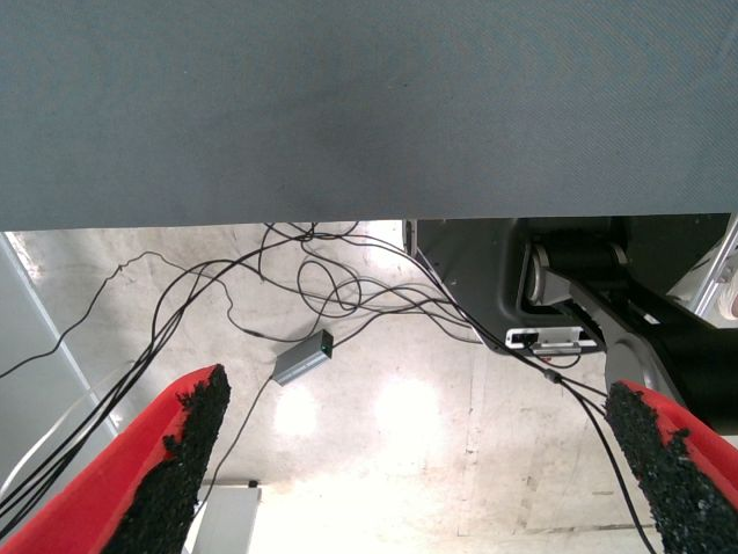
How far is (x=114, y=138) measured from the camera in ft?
0.665

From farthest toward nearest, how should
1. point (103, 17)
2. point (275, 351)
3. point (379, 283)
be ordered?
point (275, 351)
point (379, 283)
point (103, 17)

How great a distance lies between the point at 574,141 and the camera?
20.1 centimetres

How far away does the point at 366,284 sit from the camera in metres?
1.335

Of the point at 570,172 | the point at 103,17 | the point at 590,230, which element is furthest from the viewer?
the point at 590,230

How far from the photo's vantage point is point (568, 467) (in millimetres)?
1862

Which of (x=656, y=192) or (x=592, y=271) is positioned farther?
(x=592, y=271)

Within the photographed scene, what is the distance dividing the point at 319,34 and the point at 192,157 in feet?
0.258

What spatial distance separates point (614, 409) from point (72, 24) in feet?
0.744

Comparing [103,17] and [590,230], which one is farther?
[590,230]

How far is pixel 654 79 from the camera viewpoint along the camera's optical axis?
0.608 feet

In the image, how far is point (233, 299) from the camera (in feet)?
4.520

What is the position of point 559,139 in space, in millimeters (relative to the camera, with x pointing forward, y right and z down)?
(200, 85, -62)

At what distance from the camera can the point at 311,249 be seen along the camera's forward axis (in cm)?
126.9

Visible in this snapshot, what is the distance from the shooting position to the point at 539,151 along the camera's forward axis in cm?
20.3

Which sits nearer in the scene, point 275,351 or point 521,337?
point 521,337

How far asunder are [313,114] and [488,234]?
2.425ft

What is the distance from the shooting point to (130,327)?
1444mm

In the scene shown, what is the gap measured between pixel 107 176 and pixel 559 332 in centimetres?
97.3

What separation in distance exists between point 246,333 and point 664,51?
55.09 inches

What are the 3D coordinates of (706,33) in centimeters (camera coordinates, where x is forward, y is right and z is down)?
(17.6, 13.4, -9.7)

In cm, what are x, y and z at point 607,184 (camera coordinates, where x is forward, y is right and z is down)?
(21.2, 11.4, -4.4)

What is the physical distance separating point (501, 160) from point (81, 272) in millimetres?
1445
